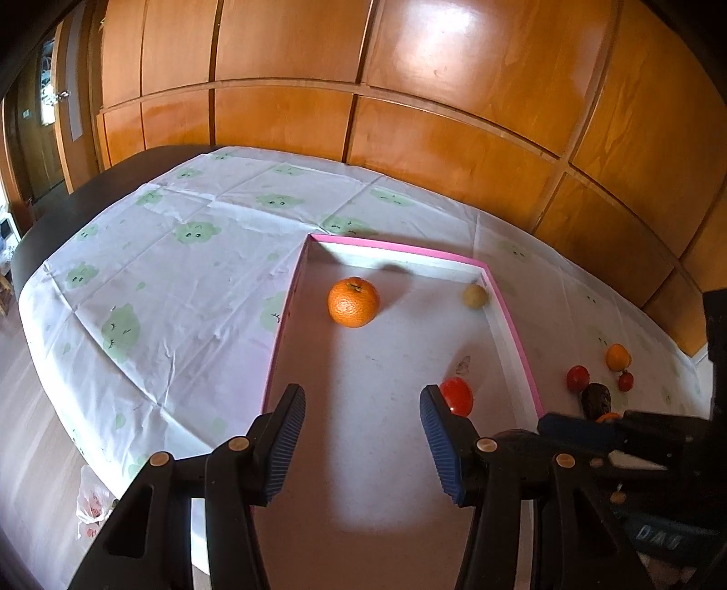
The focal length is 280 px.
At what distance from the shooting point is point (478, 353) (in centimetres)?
22.5

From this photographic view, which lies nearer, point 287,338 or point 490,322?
point 287,338

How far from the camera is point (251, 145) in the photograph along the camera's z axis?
1.678ft

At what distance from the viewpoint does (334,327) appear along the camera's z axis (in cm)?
21.6

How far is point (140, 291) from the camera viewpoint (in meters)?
0.208

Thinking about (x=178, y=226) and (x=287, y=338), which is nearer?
(x=287, y=338)

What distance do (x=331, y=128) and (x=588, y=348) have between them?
556 millimetres

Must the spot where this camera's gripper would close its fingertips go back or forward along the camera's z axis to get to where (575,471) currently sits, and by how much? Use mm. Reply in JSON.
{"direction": "back", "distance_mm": 77}

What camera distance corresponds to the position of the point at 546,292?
0.322 meters

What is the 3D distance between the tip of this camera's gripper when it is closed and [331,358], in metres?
0.072

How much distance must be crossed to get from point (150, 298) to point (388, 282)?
22.9 cm

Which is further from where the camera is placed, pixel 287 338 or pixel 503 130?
pixel 503 130

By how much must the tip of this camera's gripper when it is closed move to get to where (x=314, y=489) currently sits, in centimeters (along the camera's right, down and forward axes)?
(-2.7, 6.5, 0.7)

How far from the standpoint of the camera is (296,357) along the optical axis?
0.193m

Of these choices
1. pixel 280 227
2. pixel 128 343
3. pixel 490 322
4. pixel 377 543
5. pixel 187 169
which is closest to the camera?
pixel 377 543

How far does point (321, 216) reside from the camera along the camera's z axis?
0.322m

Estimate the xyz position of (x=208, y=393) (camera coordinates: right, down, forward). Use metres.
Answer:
(-0.104, 0.052, 0.165)

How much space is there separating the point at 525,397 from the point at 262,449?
191 millimetres

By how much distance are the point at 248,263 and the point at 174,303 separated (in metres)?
0.083

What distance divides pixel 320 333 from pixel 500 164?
16.60 inches

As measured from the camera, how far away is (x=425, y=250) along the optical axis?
26.5cm

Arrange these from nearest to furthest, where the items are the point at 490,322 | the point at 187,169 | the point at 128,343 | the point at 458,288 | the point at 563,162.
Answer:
the point at 128,343
the point at 490,322
the point at 458,288
the point at 563,162
the point at 187,169

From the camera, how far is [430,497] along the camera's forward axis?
0.145 m

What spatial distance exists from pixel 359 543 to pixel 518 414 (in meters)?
0.150

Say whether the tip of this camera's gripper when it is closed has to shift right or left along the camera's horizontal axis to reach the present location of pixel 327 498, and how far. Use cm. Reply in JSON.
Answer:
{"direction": "left", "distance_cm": 1.9}

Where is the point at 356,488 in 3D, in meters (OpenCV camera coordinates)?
(-0.003, 0.101, 0.143)

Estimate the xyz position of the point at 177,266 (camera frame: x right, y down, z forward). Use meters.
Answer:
(-0.188, -0.052, 0.238)
